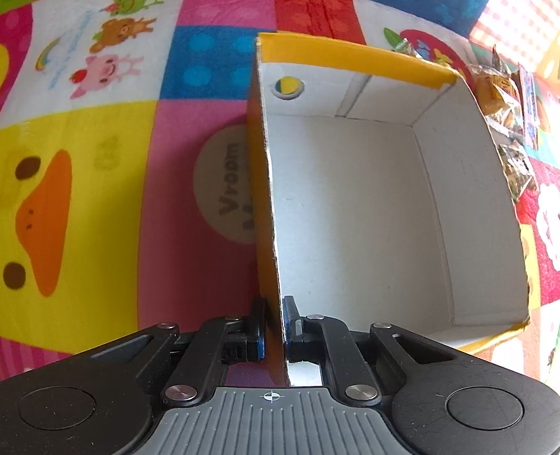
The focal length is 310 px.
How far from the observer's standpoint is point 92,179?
0.195 m

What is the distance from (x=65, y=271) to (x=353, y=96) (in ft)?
0.783

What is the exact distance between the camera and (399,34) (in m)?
0.301

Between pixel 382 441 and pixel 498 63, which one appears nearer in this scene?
pixel 382 441

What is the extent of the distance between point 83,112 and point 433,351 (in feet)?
0.909

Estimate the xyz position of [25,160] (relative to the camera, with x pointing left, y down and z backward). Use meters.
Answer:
(0.211, -0.057, -0.187)

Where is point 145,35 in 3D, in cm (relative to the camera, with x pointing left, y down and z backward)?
(12.8, -18.6, -23.5)

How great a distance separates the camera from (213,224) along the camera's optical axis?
0.204 m

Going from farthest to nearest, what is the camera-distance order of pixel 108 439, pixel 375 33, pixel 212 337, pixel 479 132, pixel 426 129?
pixel 375 33 > pixel 426 129 > pixel 479 132 > pixel 212 337 > pixel 108 439

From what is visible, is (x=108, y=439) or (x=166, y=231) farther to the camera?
(x=166, y=231)

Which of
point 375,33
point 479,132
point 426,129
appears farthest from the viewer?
point 375,33

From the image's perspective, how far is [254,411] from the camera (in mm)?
55

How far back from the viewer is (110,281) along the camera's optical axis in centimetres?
18.1

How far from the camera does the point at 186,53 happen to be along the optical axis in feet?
0.776

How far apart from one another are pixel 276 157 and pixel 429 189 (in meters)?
0.121

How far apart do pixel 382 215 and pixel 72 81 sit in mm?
290

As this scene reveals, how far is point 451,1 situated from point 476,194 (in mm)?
333

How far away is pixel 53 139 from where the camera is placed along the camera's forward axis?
19.6 cm

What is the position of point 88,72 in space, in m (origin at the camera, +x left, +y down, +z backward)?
(0.174, -0.143, -0.216)

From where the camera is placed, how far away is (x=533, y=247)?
0.882 ft

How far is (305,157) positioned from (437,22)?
13.52 inches

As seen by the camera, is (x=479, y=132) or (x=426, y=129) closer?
(x=479, y=132)

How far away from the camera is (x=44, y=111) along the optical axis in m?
0.200
